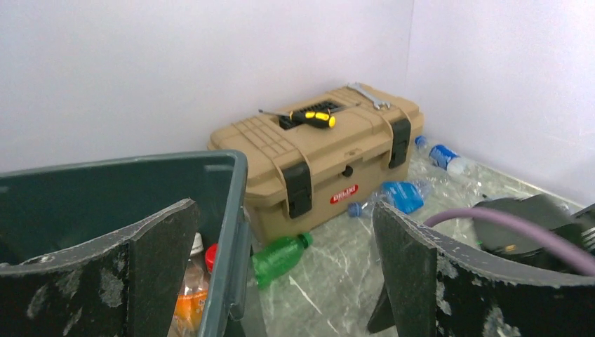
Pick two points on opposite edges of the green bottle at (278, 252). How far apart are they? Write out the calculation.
Real size ≈ 6.1 cm
Endpoints: (272, 243), (290, 269)
Size in the image = sqrt((290 - 272)^2 + (269 - 243)^2) = 32 px
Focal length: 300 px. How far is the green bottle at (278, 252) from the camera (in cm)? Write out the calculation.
Distance from the camera = focal length * real size / size in the image = 300 * 6.1 / 32 = 57.2 cm
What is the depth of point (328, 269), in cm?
59.2
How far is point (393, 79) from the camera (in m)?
0.93
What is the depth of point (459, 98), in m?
0.84
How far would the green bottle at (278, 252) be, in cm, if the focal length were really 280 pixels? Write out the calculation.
Distance from the camera = focal length * real size / size in the image = 280 * 6.1 / 32 = 53.4 cm
